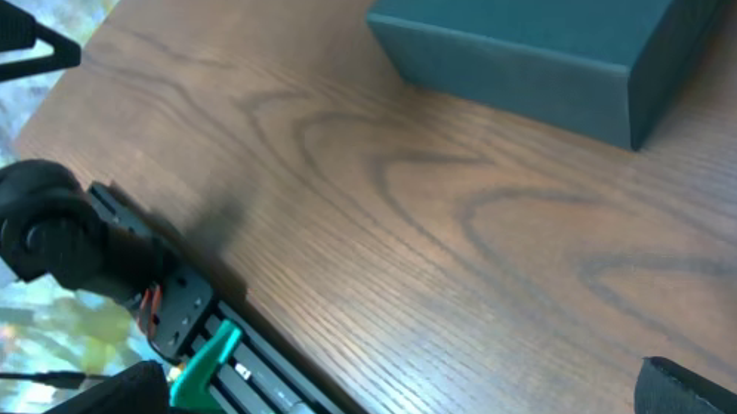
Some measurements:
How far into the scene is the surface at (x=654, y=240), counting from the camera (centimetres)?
28.3
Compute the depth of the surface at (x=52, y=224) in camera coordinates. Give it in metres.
0.359
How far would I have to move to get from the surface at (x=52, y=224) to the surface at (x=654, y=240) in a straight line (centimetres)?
41.2
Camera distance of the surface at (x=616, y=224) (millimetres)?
298
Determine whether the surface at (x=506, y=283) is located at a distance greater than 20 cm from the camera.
yep
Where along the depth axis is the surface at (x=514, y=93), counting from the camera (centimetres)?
33.9
